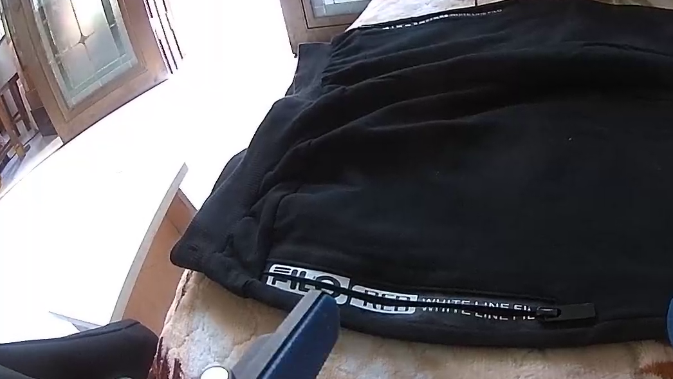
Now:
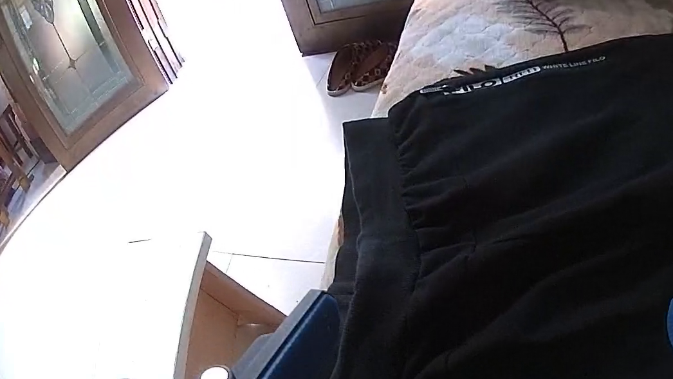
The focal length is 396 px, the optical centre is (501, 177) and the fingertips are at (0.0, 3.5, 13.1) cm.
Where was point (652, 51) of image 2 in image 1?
[545, 5]
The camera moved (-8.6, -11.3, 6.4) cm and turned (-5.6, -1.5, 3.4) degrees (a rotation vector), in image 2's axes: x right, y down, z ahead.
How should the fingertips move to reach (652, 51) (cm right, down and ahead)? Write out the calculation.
Match in image 1: (545, 5)
Lens distortion: too large to triangulate
Depth ≈ 30.0 cm
Right of the camera ≈ 12.5 cm
Down from the camera ≈ -10.5 cm
From the fingertips = (right, down, depth) − fingertips = (12.5, -10.5, 30.0) − (0.0, 3.5, 13.1) = (12.5, -14.0, 16.9) cm
Is that point where the fingertips would close? no
